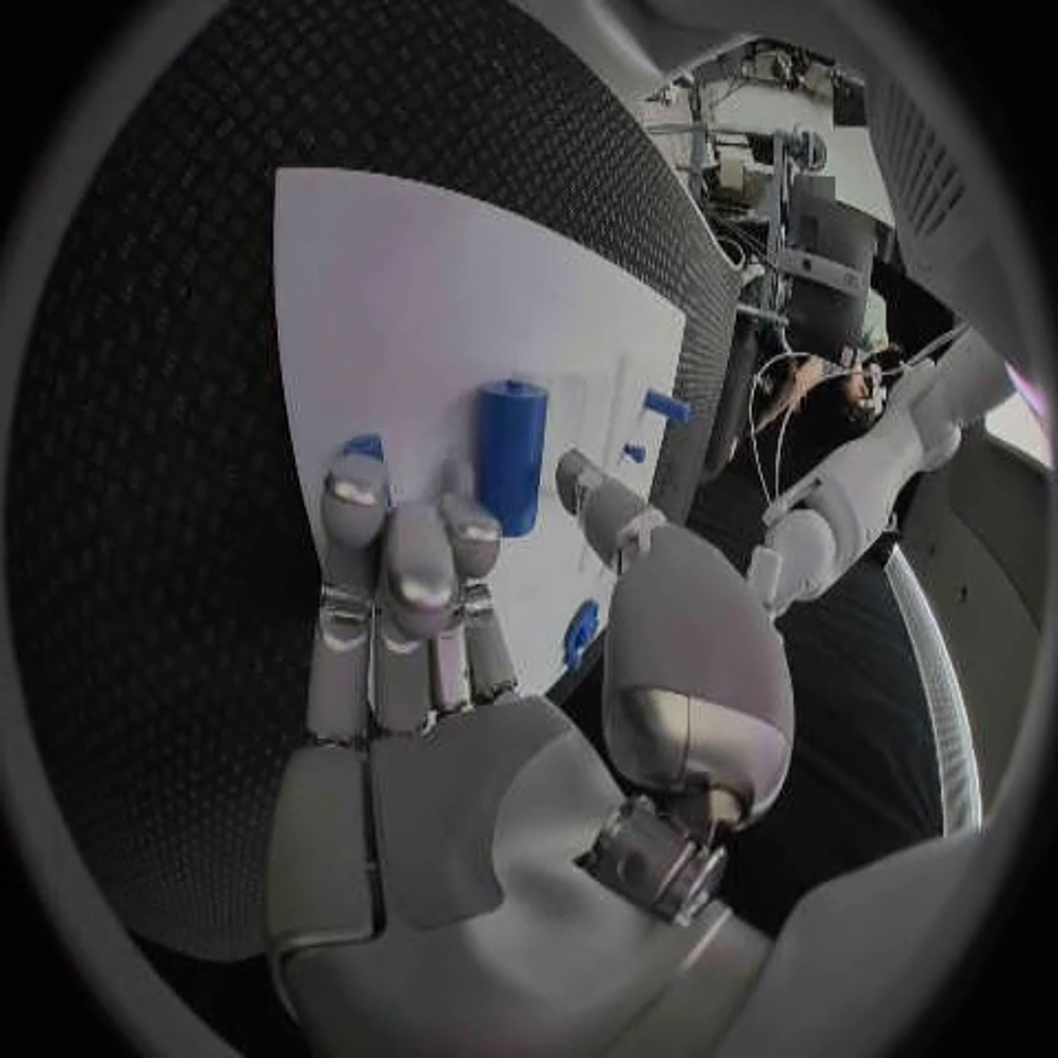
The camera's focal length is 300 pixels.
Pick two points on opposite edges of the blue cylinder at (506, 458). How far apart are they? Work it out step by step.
Physical size ≈ 3.1 cm
Edges: (476, 456), (541, 462)
Size in pixels = sqrt((541 - 476)^2 + (462 - 456)^2) = 65 px
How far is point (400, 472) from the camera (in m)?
0.125
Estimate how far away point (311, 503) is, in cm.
9.9
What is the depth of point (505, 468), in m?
0.133
